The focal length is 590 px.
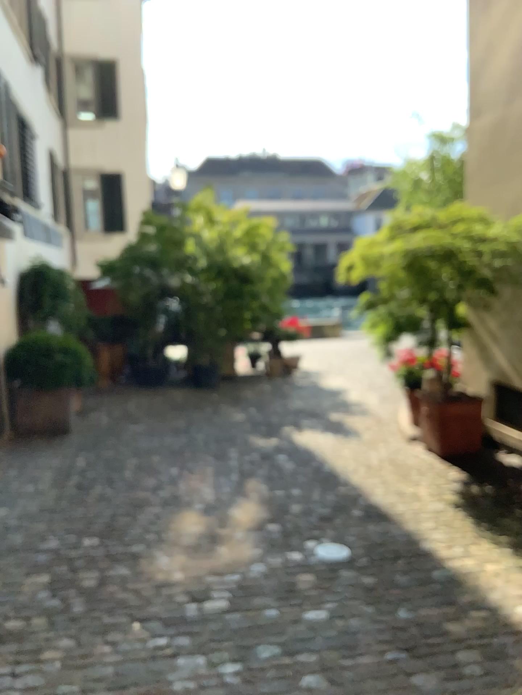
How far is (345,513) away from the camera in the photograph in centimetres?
405

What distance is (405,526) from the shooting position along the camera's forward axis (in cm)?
376

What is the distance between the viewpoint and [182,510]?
4.13 m

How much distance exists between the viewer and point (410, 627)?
2.61 meters

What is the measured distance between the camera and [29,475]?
4.94m

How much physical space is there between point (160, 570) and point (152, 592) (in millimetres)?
247

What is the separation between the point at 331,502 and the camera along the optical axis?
14.1 feet

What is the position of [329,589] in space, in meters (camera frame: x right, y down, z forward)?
(0.33, 1.22, 2.95)

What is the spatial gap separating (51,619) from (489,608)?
204 centimetres

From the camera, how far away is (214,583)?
3.03 metres

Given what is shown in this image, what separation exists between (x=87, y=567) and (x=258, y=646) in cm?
122

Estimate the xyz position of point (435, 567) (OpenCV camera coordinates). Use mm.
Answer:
(935, 1202, 3191)

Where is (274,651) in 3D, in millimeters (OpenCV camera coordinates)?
(51, 1259, 2424)

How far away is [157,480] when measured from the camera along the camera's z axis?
15.9 feet

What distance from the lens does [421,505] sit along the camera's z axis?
163 inches
